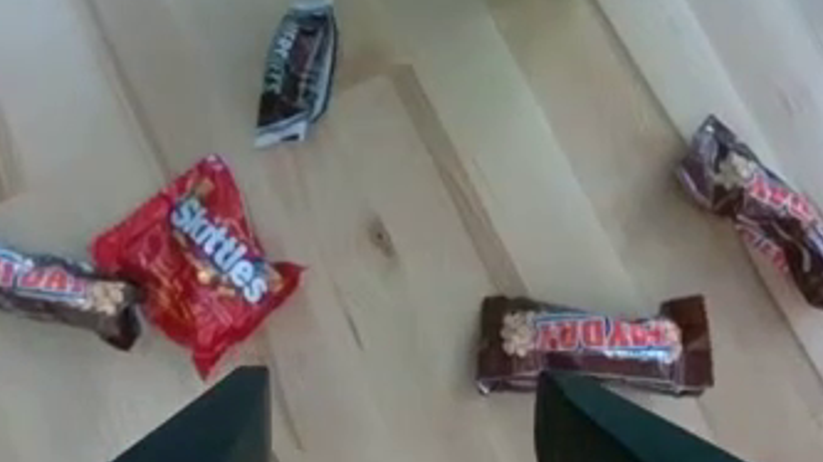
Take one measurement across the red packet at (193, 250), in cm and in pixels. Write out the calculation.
Actual size ~ 7.4 cm
Edges: (147, 201), (260, 322)
Size in pixels = sqrt((260 - 147)**2 + (322 - 201)**2) = 166 px
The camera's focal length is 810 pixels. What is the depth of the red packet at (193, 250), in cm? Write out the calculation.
Distance from the camera = focal length * actual size / size in pixels = 810 * 7.4 / 166 = 36.1 cm
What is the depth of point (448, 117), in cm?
36.3
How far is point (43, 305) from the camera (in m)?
0.321
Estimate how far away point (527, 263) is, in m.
0.354
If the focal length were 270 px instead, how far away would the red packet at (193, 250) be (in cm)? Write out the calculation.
Distance from the camera = focal length * actual size / size in pixels = 270 * 7.4 / 166 = 12.0 cm
